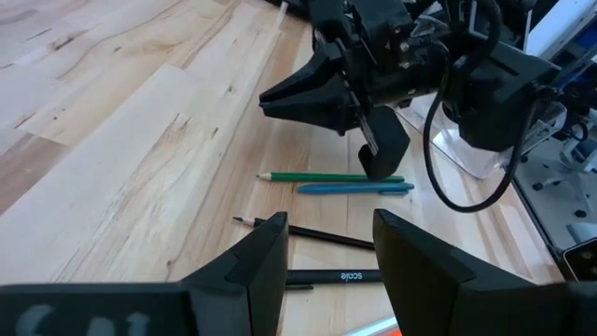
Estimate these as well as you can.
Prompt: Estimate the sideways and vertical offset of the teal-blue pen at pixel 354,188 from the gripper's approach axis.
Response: The sideways and vertical offset from the gripper's axis to the teal-blue pen at pixel 354,188 is 0.042 m right and 0.063 m down.

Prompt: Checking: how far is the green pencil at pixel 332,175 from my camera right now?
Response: The camera is 0.300 m from the green pencil at pixel 332,175.

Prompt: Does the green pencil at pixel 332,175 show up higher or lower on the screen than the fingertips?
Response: The green pencil at pixel 332,175 is higher in the photo.

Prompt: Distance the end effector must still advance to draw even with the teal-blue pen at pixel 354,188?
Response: Approx. 0.181 m.

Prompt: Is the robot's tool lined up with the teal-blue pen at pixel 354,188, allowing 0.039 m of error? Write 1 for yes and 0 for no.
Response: 0

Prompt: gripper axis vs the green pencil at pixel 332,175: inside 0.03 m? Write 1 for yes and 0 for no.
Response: 0

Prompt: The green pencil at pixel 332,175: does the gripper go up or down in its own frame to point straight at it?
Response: In the gripper's frame, the vertical direction toward the green pencil at pixel 332,175 is down.

